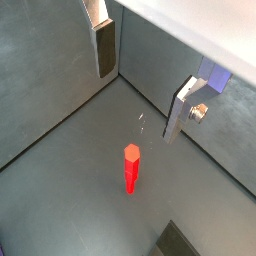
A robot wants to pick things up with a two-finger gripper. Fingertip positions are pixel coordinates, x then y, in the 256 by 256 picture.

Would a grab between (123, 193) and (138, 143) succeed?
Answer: Yes

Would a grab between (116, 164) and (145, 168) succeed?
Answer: Yes

